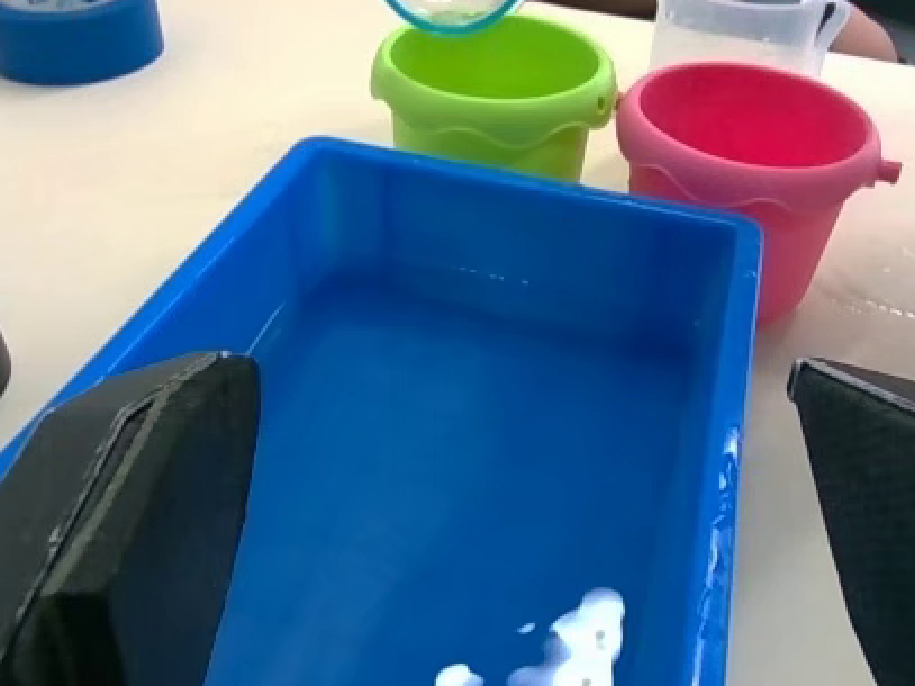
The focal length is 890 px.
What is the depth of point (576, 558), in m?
0.283
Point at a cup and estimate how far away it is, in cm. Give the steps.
Location: (745, 10)
Edge pixels: (657, 8), (848, 16)
Size in pixels = √((848 − 657)² + (16 − 8)²) = 191 px
Real size ≈ 10.4 cm
Distance = focal length × real size / size in pixels = 890 × 10.4 / 191 = 48.5 cm
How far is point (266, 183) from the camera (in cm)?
33.3
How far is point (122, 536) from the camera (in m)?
0.061
